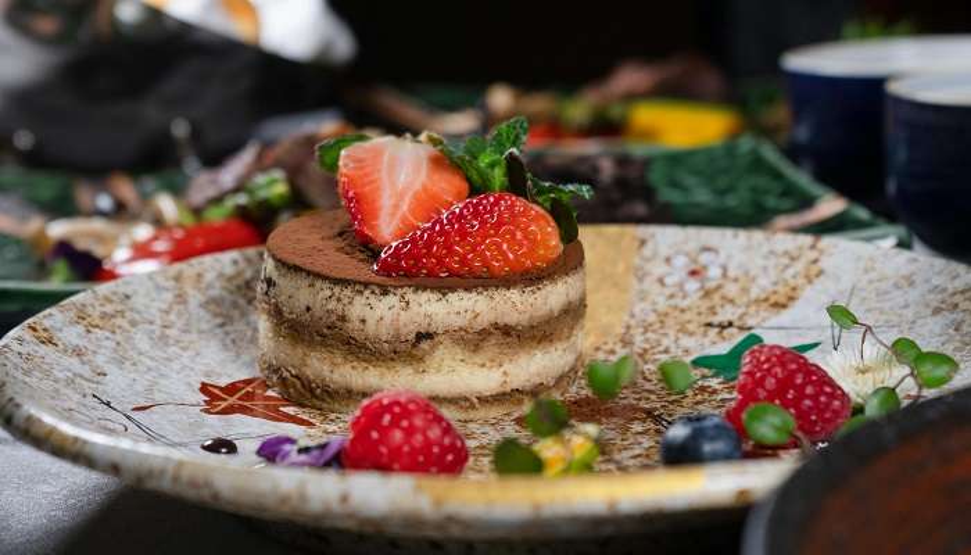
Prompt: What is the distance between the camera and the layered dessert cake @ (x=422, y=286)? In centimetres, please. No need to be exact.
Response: 42 cm.

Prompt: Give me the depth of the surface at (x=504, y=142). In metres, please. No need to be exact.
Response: 0.44 m.

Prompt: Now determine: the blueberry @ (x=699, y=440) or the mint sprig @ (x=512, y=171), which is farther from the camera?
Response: The mint sprig.

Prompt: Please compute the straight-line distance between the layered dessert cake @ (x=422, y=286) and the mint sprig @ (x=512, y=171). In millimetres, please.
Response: 36 mm.

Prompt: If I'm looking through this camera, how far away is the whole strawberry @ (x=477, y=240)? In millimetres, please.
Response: 418 mm.

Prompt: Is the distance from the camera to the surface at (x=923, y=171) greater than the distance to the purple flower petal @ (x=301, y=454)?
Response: Yes.

